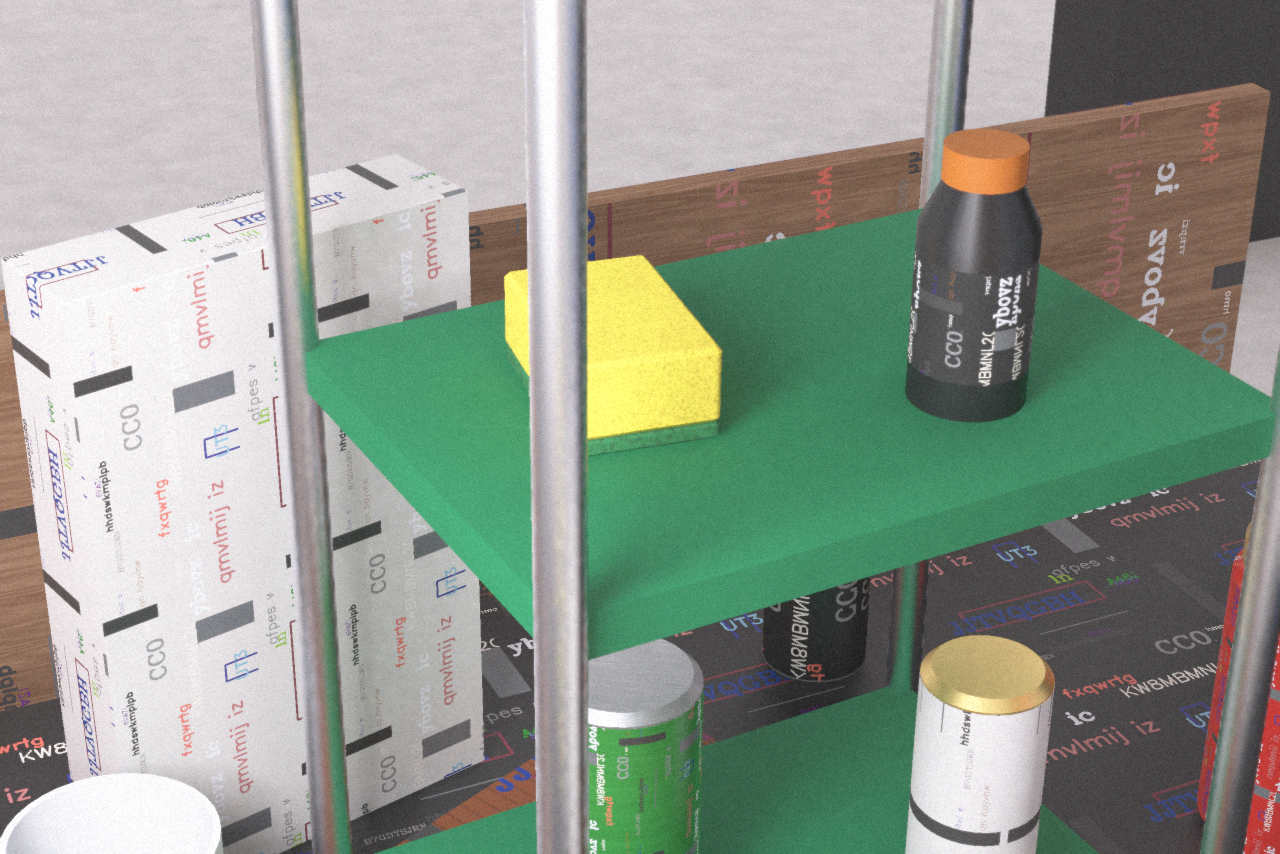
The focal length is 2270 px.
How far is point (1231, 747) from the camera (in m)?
0.90
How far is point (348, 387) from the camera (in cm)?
84.4
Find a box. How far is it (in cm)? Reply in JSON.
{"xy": [207, 504], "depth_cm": 93.0}
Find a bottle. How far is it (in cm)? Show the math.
Location: (975, 282)
Edge pixels: (962, 421), (988, 129)
Size in pixels = sqrt((988 - 962)^2 + (421 - 129)^2) = 293 px
Real size ≈ 10.5 cm
Depth = focal length * real size / size in pixels = 2270 * 10.5 / 293 = 81.3 cm
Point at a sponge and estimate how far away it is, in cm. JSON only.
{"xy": [633, 358], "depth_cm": 78.7}
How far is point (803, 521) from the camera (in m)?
0.76
